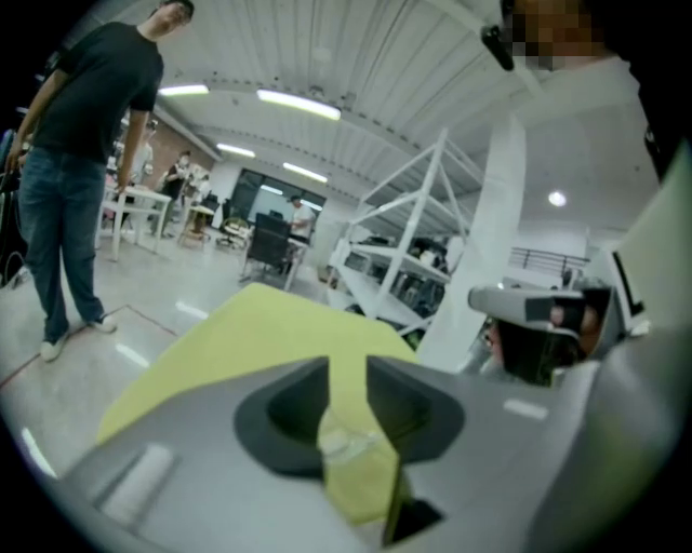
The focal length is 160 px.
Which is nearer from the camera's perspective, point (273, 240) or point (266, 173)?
point (273, 240)

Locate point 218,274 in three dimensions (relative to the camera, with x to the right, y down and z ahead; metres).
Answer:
(-1.777, -0.019, 1.929)

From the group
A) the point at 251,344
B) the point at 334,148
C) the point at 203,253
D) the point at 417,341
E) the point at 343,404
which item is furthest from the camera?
the point at 334,148

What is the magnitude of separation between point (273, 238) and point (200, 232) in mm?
2008

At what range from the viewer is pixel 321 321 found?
0.529m

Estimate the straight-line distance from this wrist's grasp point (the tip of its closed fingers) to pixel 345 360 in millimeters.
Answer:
311

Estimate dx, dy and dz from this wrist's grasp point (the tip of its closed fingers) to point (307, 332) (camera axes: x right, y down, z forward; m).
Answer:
(-0.117, 0.102, 0.322)

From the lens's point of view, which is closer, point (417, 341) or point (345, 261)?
point (417, 341)

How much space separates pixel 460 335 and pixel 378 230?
6.336 ft

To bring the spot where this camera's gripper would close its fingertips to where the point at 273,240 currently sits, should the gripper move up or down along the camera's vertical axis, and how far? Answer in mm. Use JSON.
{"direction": "up", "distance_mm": 505}

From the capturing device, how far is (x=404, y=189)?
1.710 meters

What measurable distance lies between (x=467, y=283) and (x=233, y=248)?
175.62 inches

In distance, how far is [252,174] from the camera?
14.061 feet

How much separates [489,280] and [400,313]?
0.685 metres

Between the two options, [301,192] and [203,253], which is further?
[301,192]

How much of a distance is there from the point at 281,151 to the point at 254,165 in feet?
5.545

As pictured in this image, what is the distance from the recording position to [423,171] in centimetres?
122.9

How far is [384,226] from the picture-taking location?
6.818ft

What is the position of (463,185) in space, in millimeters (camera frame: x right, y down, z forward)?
(1007, -790, 1125)

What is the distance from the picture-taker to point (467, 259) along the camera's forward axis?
91.8 centimetres

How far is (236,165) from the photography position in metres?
4.077

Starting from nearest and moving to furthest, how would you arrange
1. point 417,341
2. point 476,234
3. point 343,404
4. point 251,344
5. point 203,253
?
point 343,404 → point 251,344 → point 476,234 → point 417,341 → point 203,253

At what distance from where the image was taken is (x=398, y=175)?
1.447 m

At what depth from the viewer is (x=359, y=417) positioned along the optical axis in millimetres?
228

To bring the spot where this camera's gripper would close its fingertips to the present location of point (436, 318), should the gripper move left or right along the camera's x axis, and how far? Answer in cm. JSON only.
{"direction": "right", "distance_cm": 60.1}

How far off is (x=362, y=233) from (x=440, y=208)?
4824 millimetres

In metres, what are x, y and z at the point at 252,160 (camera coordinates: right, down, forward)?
(-3.088, -3.809, 4.235)
